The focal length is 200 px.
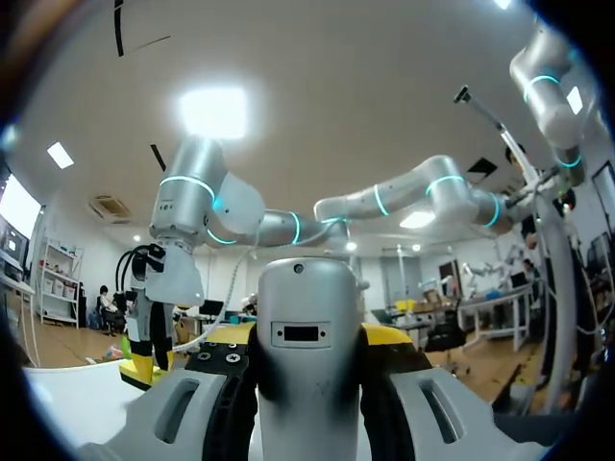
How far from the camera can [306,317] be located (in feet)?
0.254

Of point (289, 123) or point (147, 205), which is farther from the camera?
point (147, 205)

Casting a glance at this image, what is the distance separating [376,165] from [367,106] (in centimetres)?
93.9

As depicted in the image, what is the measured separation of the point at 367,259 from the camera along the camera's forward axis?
4.989m

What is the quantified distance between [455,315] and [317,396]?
2507 mm

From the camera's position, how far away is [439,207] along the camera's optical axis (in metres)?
0.444

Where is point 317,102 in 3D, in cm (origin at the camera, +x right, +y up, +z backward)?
(4.9, 125.7, -159.0)

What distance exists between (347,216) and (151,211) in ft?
12.958

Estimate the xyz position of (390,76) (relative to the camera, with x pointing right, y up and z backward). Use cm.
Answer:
(68.8, 141.8, -127.0)

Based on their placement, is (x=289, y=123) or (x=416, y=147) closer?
(x=289, y=123)

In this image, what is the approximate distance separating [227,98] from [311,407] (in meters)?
1.984

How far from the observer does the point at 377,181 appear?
2.773 meters

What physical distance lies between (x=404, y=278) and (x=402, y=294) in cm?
54.6

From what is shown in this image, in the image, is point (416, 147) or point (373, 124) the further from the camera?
point (416, 147)

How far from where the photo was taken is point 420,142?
6.597ft

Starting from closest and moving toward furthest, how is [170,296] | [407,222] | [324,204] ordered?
[170,296]
[324,204]
[407,222]

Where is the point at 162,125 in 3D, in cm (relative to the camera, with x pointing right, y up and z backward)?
(-157.2, 118.3, -146.2)

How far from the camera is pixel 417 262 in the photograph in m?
4.989

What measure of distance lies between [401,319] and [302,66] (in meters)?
4.824

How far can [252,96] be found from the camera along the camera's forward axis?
145.6 centimetres

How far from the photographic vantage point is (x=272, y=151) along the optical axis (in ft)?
7.088

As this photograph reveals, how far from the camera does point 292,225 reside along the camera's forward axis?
529mm

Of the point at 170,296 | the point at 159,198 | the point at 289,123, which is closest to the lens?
the point at 170,296
